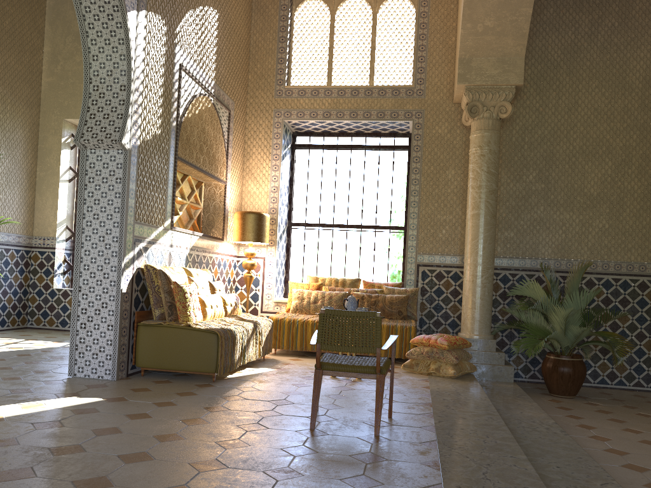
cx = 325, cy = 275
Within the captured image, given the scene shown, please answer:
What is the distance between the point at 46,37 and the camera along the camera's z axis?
13.3 metres

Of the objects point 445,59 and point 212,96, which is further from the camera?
point 445,59

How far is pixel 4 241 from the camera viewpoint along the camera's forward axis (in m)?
12.4

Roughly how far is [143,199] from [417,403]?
15.6 ft

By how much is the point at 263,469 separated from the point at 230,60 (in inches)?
363

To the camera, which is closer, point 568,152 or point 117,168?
point 117,168

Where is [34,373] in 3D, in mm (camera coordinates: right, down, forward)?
(-4001, 1356, 7743)

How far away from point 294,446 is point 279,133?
8744mm

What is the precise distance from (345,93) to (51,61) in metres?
7.09

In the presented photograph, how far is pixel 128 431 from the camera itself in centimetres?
519

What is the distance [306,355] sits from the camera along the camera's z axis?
11093mm

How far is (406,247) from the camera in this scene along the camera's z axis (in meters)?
11.9

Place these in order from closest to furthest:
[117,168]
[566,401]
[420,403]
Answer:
[420,403], [117,168], [566,401]

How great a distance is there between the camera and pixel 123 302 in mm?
7645

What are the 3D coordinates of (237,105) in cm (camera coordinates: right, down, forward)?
(-186, -359, 1188)

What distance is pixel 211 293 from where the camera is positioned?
9620 millimetres

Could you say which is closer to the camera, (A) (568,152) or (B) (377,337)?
(B) (377,337)

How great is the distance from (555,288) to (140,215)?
7384mm

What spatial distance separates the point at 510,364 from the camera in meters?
10.6

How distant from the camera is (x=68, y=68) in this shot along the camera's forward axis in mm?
13234

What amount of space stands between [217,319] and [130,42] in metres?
4.12

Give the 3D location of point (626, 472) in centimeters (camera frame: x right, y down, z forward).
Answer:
(318, 208, 594)

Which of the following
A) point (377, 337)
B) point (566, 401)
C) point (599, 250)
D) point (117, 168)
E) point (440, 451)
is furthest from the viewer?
point (599, 250)
